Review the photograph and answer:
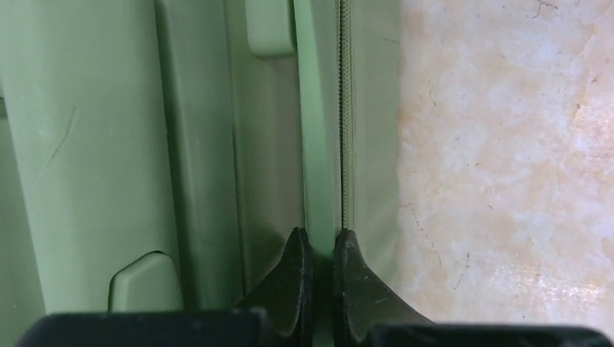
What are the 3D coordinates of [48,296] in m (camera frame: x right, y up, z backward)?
(-0.060, -0.029, -0.096)

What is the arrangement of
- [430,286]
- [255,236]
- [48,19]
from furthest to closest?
[430,286], [255,236], [48,19]

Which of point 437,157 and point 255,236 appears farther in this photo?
point 437,157

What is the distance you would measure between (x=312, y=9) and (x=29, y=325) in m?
0.10

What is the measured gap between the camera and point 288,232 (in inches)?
5.51

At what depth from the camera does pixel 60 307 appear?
9.6 centimetres

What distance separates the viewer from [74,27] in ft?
0.28

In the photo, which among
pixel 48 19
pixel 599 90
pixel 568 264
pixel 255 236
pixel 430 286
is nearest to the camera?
pixel 48 19

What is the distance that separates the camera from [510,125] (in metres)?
0.26

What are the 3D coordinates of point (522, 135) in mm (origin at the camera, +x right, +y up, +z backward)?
(139, 24, -256)

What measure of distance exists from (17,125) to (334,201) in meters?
0.08

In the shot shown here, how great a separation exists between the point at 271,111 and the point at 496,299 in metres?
0.24

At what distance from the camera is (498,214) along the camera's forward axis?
0.27 meters

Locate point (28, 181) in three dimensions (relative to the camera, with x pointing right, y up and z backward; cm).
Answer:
(-6.0, -0.2, -8.9)

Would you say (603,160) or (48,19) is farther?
(603,160)

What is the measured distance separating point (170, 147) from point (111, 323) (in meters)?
0.08

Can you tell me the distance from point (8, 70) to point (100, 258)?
1.69 inches

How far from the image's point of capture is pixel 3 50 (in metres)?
0.08

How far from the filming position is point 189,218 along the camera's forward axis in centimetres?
10.8

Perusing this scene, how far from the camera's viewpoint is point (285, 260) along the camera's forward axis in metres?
0.11

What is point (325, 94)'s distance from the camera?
11.8 cm

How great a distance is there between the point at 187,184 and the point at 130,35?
3.7cm

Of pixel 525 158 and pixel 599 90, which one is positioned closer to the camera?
pixel 599 90
